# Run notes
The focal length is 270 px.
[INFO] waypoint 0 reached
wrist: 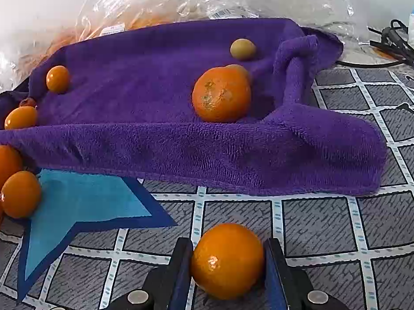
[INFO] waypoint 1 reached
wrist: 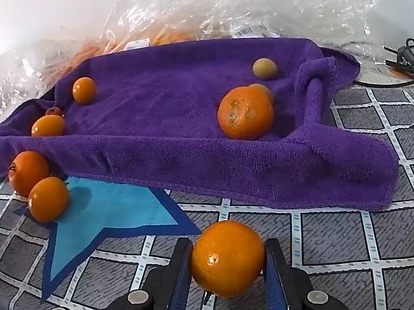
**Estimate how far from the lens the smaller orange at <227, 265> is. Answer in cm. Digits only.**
10.1

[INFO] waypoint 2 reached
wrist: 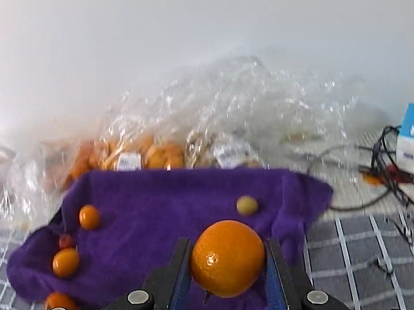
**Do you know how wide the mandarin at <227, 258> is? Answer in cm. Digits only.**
3.0

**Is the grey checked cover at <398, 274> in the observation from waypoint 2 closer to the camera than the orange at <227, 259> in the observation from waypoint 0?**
Nope.

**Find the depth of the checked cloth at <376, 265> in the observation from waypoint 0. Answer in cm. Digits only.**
11.1

